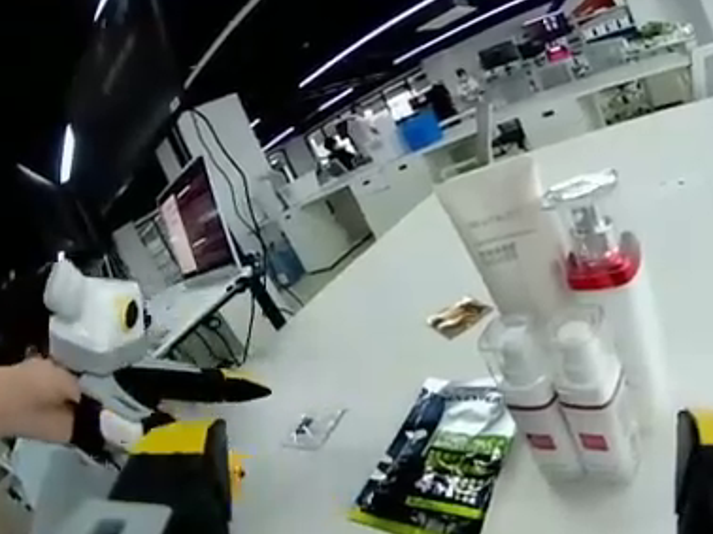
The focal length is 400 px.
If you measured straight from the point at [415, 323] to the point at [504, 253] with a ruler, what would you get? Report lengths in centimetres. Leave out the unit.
31.6
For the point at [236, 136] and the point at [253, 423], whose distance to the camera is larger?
point at [236, 136]
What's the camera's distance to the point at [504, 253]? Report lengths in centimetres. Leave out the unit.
20.3
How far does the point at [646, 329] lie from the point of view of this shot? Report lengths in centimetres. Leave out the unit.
16.0
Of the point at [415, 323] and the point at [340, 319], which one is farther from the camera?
point at [340, 319]
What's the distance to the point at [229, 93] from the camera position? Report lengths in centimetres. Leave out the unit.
463.3
